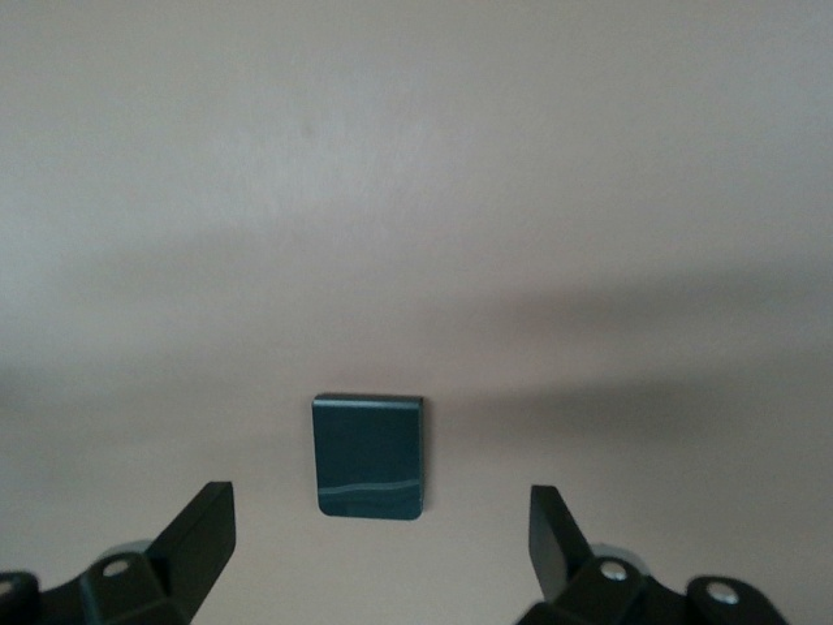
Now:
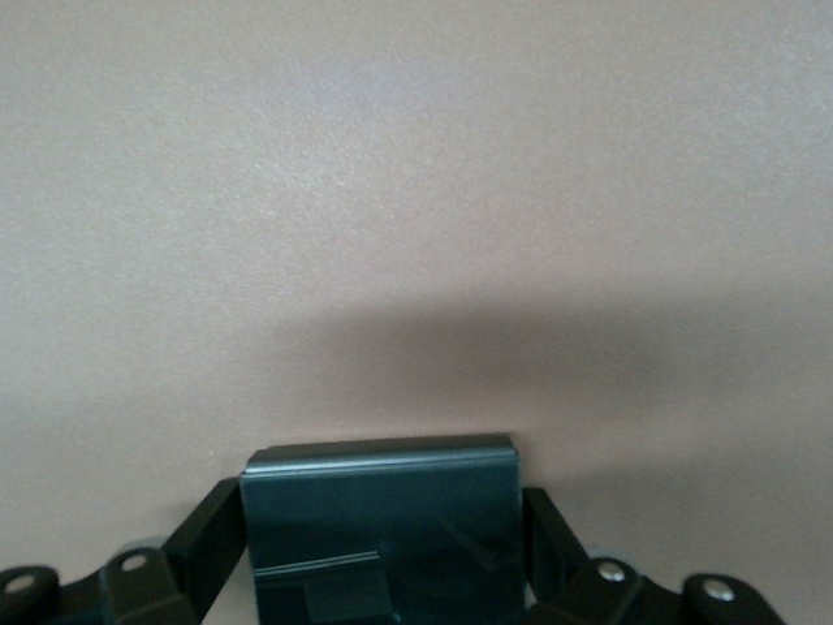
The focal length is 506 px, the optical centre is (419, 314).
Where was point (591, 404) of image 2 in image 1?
[437, 386]
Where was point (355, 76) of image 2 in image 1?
[337, 246]
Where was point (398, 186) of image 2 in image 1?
[355, 293]
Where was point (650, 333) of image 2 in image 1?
[461, 358]
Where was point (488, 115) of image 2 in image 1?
[392, 264]
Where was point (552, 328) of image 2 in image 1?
[420, 354]
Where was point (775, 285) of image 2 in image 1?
[515, 340]
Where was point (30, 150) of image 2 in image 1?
[205, 273]
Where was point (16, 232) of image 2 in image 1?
[199, 306]
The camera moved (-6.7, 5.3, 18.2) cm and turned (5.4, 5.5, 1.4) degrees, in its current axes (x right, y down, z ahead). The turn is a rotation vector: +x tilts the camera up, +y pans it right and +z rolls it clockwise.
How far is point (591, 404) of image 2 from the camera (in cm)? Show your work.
In image 1: (437, 386)
Lens distortion: small
With the camera's turn undone = (437, 386) rotated by (-5.4, -5.5, -1.4) degrees = (391, 436)
Disparity in x = 391 - 591 = -200 px
Pixels from centre = 391 - 419 = -28 px
Depth = (focal length · move right - pixels from centre · move ahead) / disparity = (506 · (-6.7) - (-28) · 18.2) / (-200) = (-3390.2 - (-509.6)) / (-200) = -2880.6 / (-200) = 14.4 cm
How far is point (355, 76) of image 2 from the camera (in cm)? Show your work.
In image 1: (337, 246)
Lens distortion: small
With the camera's turn undone = (337, 246) rotated by (-5.4, -5.5, -1.4) degrees = (286, 296)
Disparity in y = 296 - 76 = 220 px
Pixels from centre = 296 - 314 = -18 px
Depth = (focal length · move down - pixels from centre · move ahead) / disparity = (506 · 5.3 - (-18) · 18.2) / 220 = (2681.8 - (-327.6)) / 220 = 3009.4 / 220 = 13.7 cm
